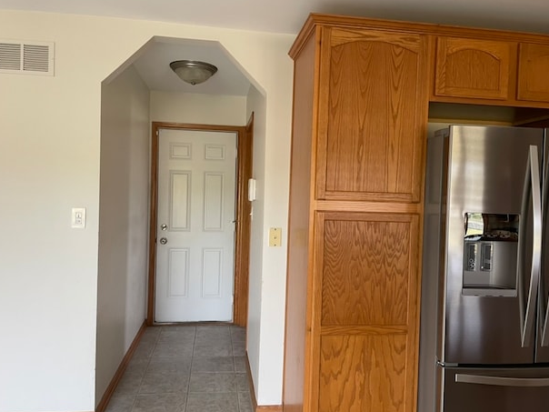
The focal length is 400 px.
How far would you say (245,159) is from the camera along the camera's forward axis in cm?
393

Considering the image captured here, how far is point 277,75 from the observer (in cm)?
238

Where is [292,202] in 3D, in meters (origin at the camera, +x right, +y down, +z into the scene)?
(0.10, -0.02, 2.30)

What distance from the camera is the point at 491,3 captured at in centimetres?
193

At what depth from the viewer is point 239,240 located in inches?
156

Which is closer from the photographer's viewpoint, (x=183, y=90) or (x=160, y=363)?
(x=160, y=363)

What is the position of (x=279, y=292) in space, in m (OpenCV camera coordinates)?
(0.03, 0.52, 2.40)

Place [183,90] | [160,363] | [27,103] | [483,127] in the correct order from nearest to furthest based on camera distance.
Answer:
[483,127] < [27,103] < [160,363] < [183,90]

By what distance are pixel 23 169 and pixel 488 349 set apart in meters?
2.52

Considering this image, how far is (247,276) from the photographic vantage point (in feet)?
12.8

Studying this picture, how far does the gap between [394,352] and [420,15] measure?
5.64 feet

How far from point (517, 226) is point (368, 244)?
629 millimetres

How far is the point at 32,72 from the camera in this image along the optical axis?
2.20m

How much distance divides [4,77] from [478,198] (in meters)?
2.48

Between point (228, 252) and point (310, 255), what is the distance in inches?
92.3

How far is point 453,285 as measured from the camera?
5.60 ft

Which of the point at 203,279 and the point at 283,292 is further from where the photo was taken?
the point at 203,279

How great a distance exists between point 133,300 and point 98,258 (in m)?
1.18

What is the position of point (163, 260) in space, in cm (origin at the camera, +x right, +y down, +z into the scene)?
(-111, 54, 396)

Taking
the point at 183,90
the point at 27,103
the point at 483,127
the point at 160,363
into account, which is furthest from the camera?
the point at 183,90

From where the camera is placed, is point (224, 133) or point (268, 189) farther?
point (224, 133)

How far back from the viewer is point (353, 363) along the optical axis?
184 centimetres

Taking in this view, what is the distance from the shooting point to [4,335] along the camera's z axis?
2.22 meters
